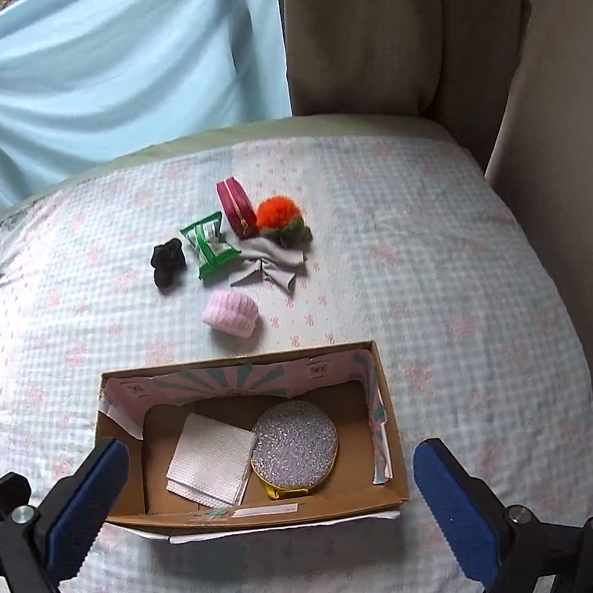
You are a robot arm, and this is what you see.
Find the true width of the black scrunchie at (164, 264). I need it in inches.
Maybe 2.1 in.
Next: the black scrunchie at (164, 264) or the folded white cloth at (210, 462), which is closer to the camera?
The folded white cloth, I think.
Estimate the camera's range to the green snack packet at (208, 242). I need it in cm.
Estimated at 50.7 cm.
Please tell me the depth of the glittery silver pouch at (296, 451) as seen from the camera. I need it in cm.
I'd say 37.3 cm.
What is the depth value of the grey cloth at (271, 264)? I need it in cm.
Roughly 50.7 cm from the viewpoint.
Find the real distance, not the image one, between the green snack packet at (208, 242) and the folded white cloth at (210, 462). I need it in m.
Looks like 0.327 m.
